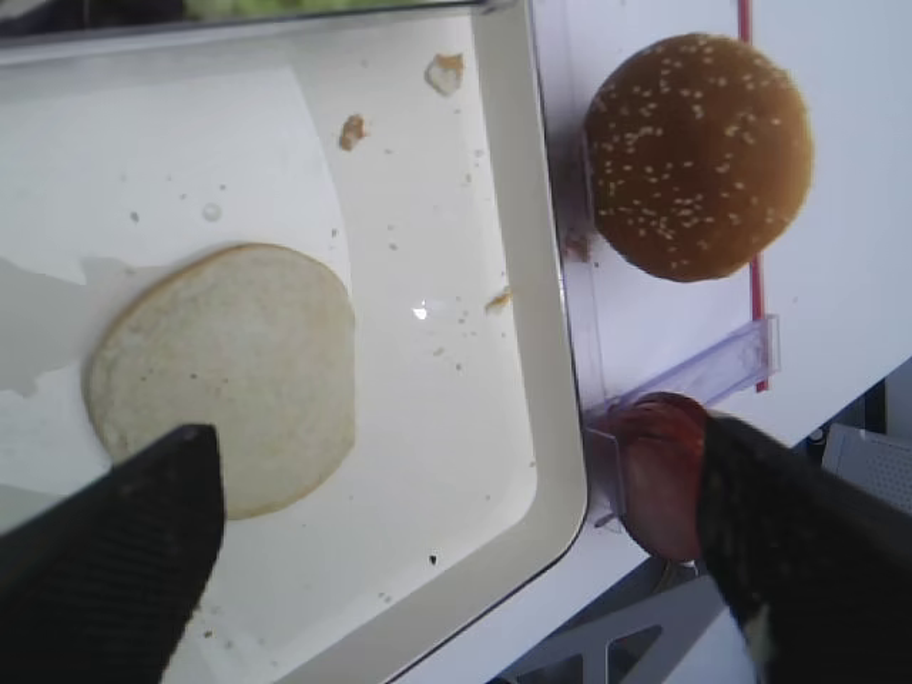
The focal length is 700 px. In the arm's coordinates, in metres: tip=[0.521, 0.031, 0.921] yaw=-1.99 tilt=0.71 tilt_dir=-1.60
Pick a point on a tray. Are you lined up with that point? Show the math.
Tray: pixel (163, 148)
Where the gripper would land if lowered straight down: (197, 357)
Offset right in the picture ≈ -0.006 m
Offset up in the picture ≈ 0.065 m
Picture right, in the arm's axes = (cos(yaw), sin(yaw)) = (cos(-1.99), sin(-1.99)) = (-0.407, -0.913)
Picture up, in the arm's axes = (-sin(yaw), cos(yaw)) = (0.913, -0.407)
Move = offset right × picture right + offset up × picture up = -0.006 × (-0.407, -0.913) + 0.065 × (0.913, -0.407) = (0.062, -0.021) m
Goal = tip + move = (0.521, 0.031) + (0.062, -0.021) = (0.583, 0.010) m
Length of the move = √(0.062² + (-0.021)²) = 0.065 m
Lined up (within 0.02 m)? 0.065 ≥ 0.02, so no
